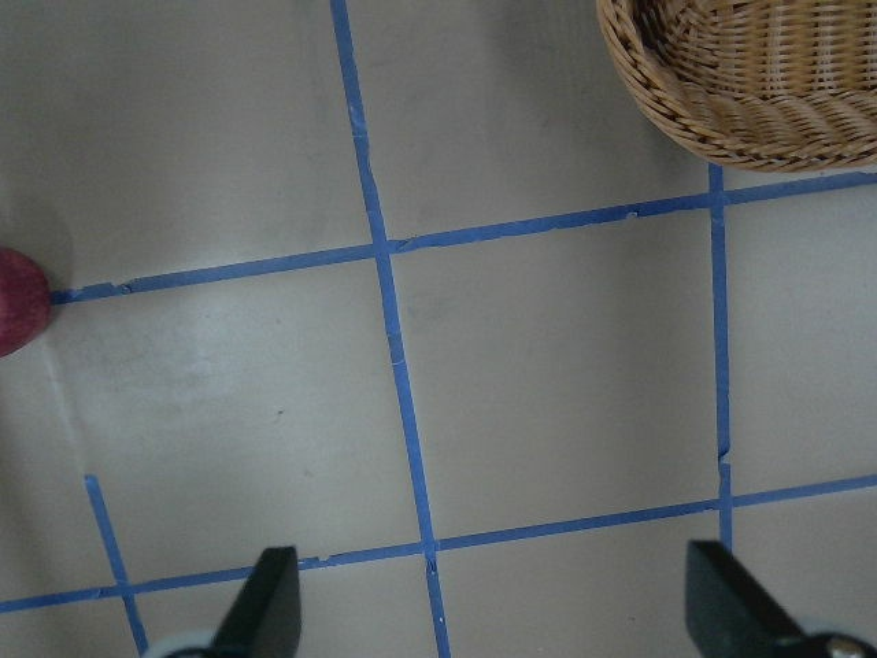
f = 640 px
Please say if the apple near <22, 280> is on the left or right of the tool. left
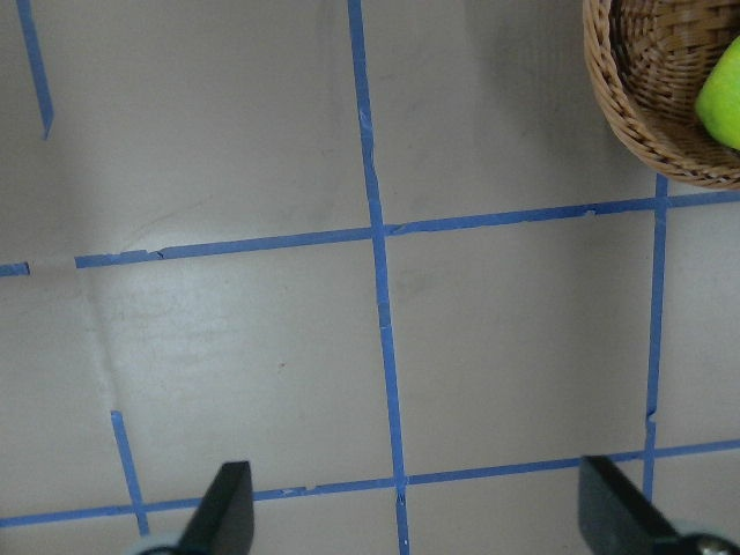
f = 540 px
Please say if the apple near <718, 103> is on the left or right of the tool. right
